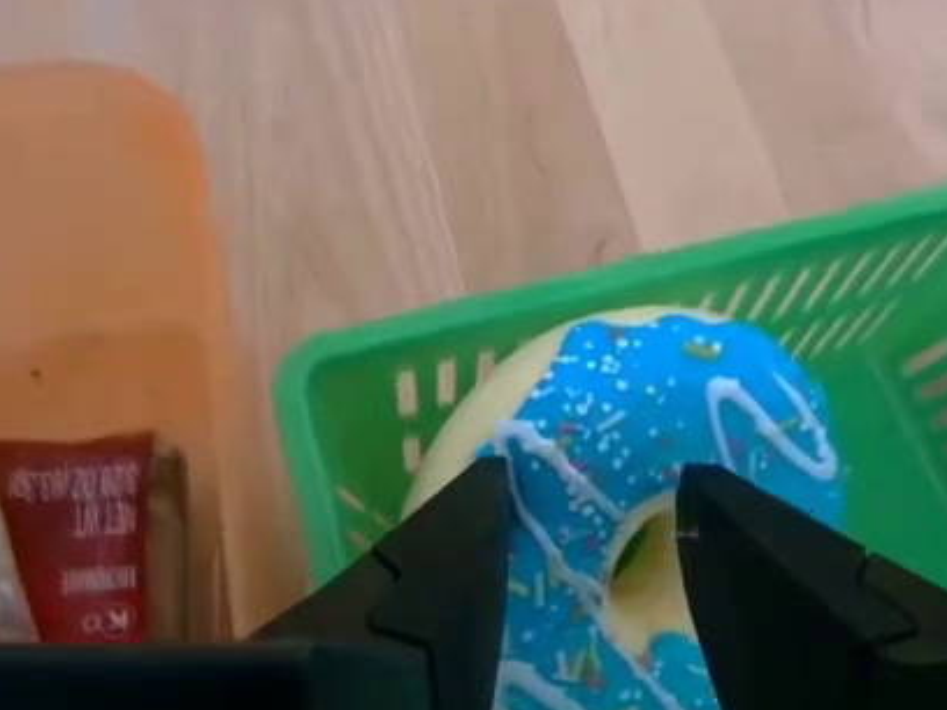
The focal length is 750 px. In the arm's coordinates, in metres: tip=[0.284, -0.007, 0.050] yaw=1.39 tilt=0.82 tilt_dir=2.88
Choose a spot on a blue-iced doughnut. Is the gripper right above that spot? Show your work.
Blue-iced doughnut: at (641, 520)
Spot straight below the gripper: (589, 485)
Offset right in the picture ≈ 0.006 m
Offset up in the picture ≈ -0.005 m
Picture right, in the arm's axes = (cos(yaw), sin(yaw)) = (cos(1.39), sin(1.39)) = (0.180, 0.984)
Picture up, in the arm's axes = (-sin(yaw), cos(yaw)) = (-0.984, 0.180)
Move = offset right × picture right + offset up × picture up = 0.006 × (0.180, 0.984) + (-0.005) × (-0.984, 0.180) = (0.006, 0.005) m
Goal = tip + move = (0.284, -0.007) + (0.006, 0.005) = (0.290, -0.002) m
Distance to move = √(0.006² + 0.005²) = 0.008 m
Lined up (within 0.02 m)? 0.008 < 0.02, so yes
